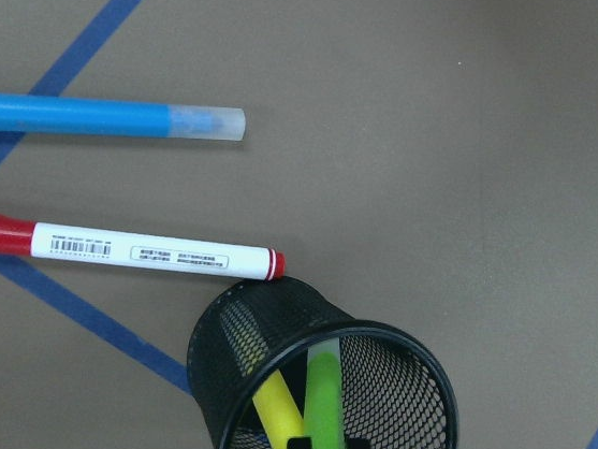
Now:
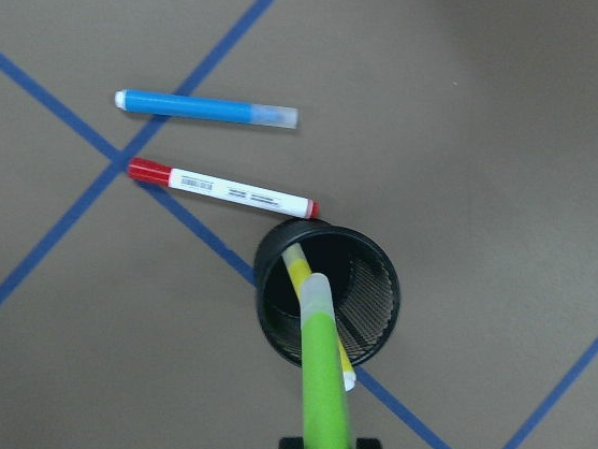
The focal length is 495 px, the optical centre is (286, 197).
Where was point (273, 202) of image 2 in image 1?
[215, 262]
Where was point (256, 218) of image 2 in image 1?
[186, 287]
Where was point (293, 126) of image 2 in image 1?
[239, 137]
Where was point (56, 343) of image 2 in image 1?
out of view
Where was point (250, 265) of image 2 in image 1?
[183, 364]
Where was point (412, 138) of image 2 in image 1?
[407, 146]
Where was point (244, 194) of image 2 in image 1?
[166, 256]
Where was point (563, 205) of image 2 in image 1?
[588, 223]
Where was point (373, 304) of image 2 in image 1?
[394, 420]
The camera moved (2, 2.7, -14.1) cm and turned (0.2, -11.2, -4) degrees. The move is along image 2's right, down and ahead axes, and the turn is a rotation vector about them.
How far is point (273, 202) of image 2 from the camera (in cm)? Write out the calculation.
In image 1: (215, 262)
Lens distortion: small
Without the rotation = (215, 262) rotated by (-0.2, 11.2, 4) degrees = (308, 261)
Shift in y = 261 - 202 = 59 px
Pixels from centre = 261 - 197 = 64 px
Depth = (focal length * move down - pixels from centre * move ahead) / shift = (495 * 2.7 - 64 * (-14.1)) / 59 = (1336.5 - (-902.4)) / 59 = 2238.9 / 59 = 37.9 cm
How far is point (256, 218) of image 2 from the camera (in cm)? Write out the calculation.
In image 1: (186, 287)
Lens distortion: small
Without the rotation = (186, 287) rotated by (-0.2, 11.2, 4) degrees = (278, 283)
Shift in y = 283 - 218 = 65 px
Pixels from centre = 283 - 197 = 86 px
Depth = (focal length * move down - pixels from centre * move ahead) / shift = (495 * 2.7 - 86 * (-14.1)) / 65 = (1336.5 - (-1212.6)) / 65 = 2549.1 / 65 = 39.2 cm
